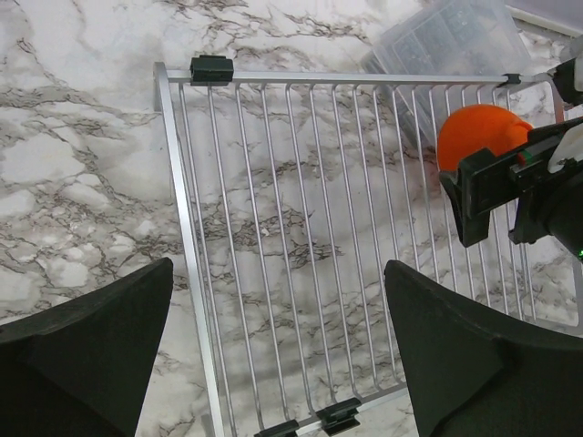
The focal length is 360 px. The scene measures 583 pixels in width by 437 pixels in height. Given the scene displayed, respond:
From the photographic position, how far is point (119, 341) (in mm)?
104

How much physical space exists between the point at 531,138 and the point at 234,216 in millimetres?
292

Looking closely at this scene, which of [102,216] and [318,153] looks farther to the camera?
[318,153]

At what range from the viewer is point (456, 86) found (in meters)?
0.40

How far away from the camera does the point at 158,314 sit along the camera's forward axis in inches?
5.22

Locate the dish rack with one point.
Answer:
(187, 246)

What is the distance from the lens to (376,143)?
16.34 inches

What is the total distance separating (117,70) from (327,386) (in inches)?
14.62

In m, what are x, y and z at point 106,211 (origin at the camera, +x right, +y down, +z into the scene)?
(-0.164, -0.010, 0.309)

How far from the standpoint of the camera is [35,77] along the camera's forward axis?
0.29 m

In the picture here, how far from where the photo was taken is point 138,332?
0.380 ft

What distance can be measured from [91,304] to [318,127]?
32.9cm

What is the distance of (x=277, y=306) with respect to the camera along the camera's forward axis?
36.2cm

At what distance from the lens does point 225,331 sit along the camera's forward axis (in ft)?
1.12

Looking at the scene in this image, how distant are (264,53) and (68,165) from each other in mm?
216

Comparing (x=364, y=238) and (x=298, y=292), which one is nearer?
(x=298, y=292)

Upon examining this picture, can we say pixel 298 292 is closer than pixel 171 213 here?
No

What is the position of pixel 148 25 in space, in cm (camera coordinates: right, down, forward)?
(-13.6, -18.4, 32.8)
